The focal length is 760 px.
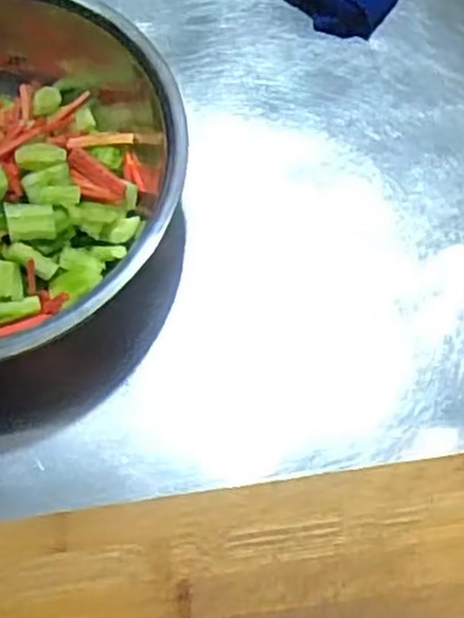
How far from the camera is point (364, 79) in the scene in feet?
1.781

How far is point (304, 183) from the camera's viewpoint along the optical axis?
51.5cm

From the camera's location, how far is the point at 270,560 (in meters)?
0.399

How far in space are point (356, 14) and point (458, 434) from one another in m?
0.314

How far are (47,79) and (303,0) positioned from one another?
199 millimetres

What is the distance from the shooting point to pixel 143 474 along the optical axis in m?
0.438

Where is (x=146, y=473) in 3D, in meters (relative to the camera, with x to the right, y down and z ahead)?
(-0.049, 0.093, 0.438)

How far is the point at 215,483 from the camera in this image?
0.437 metres

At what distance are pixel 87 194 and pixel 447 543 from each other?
0.285 m

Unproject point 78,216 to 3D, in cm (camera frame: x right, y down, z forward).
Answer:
(-9.3, -5.7, 45.7)

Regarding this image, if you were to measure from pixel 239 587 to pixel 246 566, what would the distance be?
0.035 ft

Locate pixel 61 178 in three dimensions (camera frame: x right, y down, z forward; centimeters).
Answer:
(-10.4, -8.0, 45.9)

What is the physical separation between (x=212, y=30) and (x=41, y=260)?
0.238 metres

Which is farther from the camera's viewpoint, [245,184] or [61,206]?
[245,184]

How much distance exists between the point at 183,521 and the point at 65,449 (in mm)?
85

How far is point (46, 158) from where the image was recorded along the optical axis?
1.501 ft

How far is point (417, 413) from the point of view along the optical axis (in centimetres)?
45.4

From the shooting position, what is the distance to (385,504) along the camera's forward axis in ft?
1.342

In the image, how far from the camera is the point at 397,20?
0.564m
